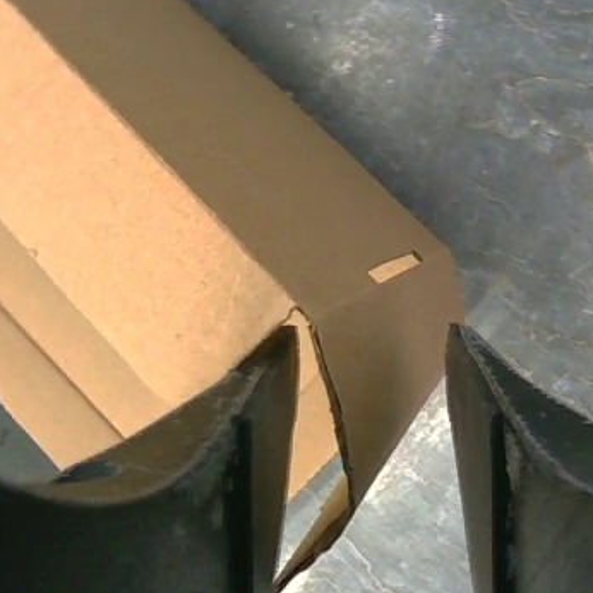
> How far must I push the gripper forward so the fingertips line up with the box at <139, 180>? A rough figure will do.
3 centimetres
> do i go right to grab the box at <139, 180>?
no
